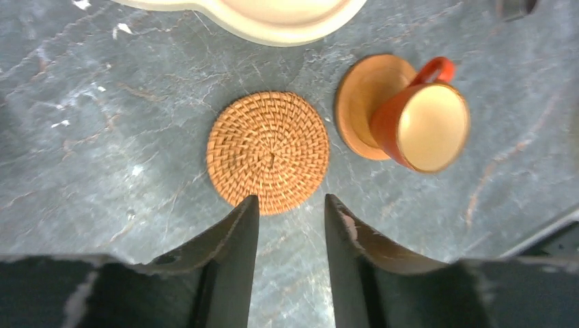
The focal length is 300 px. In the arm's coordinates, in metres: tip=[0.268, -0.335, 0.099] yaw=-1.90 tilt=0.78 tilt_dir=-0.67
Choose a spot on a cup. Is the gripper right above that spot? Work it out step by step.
Cup: pixel (420, 121)
Spot straight below the gripper: (256, 172)
Gap right in the image ≈ 0.106 m
Gap up in the image ≈ 0.039 m
Image right, in the arm's axes = (cos(yaw), sin(yaw)) = (cos(-1.90), sin(-1.90)) = (-0.323, -0.946)
Image up, in the arm's axes = (-sin(yaw), cos(yaw)) = (0.946, -0.323)
Move = gap right · image right + gap up · image up = 0.106 · (-0.323, -0.946) + 0.039 · (0.946, -0.323) = (0.003, -0.113) m
Goal = tip + move = (0.268, -0.335) + (0.003, -0.113) = (0.271, -0.448) m
Distance to move = √(0.003² + (-0.113)²) = 0.113 m
Lined up (within 0.02 m)? 0.113 ≥ 0.02, so no
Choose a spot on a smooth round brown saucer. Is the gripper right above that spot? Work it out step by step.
Smooth round brown saucer: pixel (382, 73)
Spot straight below the gripper: (256, 172)
Gap right in the image ≈ 0.109 m
Gap up in the image ≈ 0.079 m
Image right, in the arm's axes = (cos(yaw), sin(yaw)) = (cos(-1.90), sin(-1.90)) = (-0.323, -0.946)
Image up, in the arm's axes = (-sin(yaw), cos(yaw)) = (0.946, -0.323)
Move = gap right · image right + gap up · image up = 0.109 · (-0.323, -0.946) + 0.079 · (0.946, -0.323) = (0.040, -0.129) m
Goal = tip + move = (0.268, -0.335) + (0.040, -0.129) = (0.308, -0.464) m
Distance to move = √(0.040² + (-0.129)²) = 0.135 m
Lined up (within 0.02 m)? 0.135 ≥ 0.02, so no
